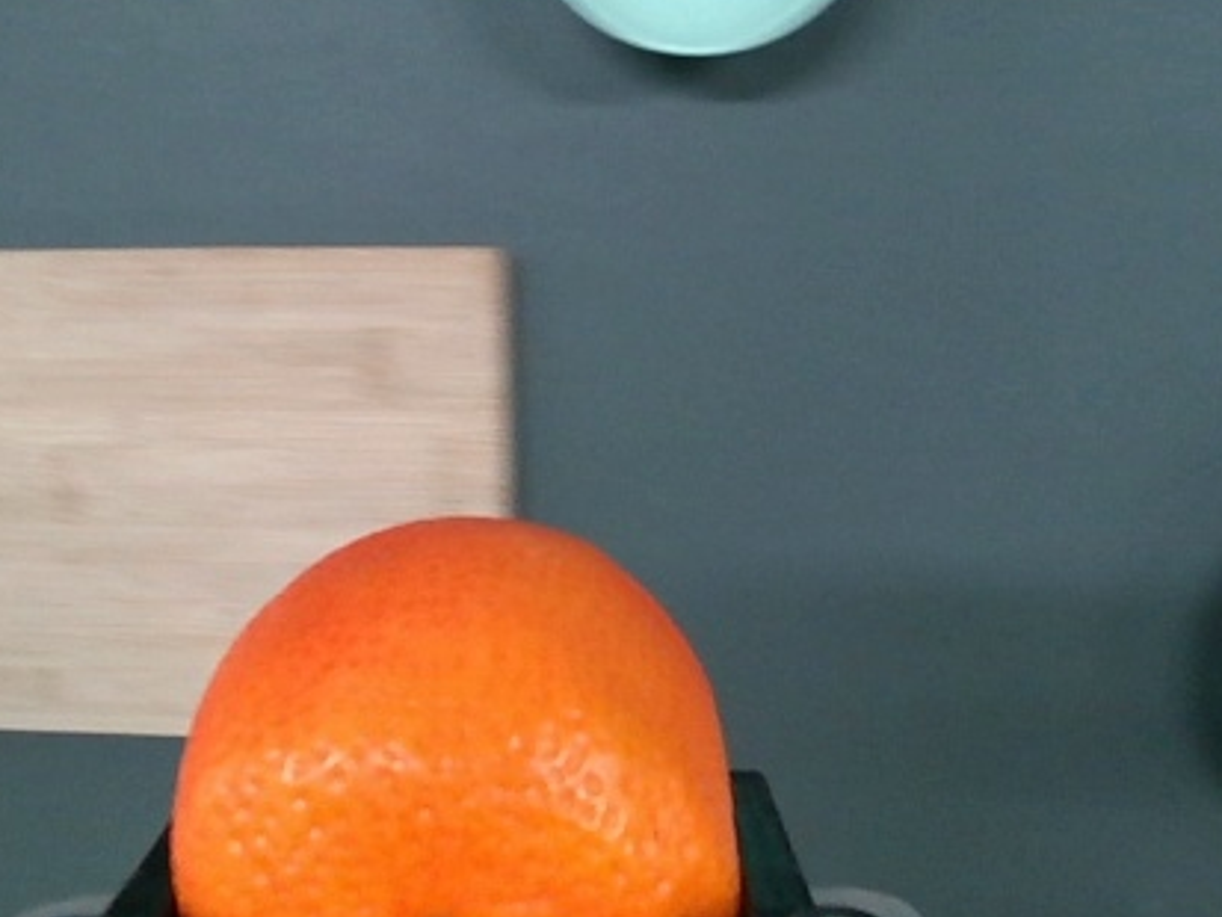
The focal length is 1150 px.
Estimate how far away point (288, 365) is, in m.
0.524
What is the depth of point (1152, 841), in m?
0.556
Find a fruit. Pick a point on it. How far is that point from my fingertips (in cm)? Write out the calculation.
Where the fingertips would meet: at (484, 874), depth: about 16.4 cm
Fruit: at (460, 844), depth: about 10.8 cm
Forward = object depth - fingertip depth = 10.8 - 16.4 = -5.6 cm
Right of the fingertips: about 0.1 cm
Down from the fingertips: about -2.4 cm
Distance = sqrt(forward^2 + right^2 + down^2) = sqrt((-5.6)^2 + 0.1^2 + (-2.4)^2) = 6.1 cm
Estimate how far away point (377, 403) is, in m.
0.524
